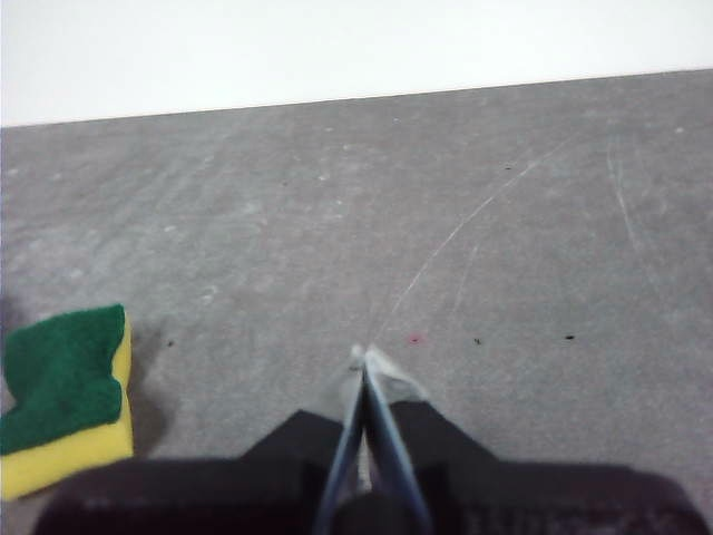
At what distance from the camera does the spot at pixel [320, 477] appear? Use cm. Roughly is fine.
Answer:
Roughly 7 centimetres
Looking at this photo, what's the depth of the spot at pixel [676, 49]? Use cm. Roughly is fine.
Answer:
Roughly 69 centimetres
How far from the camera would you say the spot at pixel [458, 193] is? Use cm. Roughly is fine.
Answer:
Roughly 46 centimetres
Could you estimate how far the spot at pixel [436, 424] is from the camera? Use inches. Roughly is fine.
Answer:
Roughly 4 inches
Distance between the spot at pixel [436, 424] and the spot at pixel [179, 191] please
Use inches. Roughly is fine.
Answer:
Roughly 20 inches
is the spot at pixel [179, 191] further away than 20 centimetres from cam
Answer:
Yes
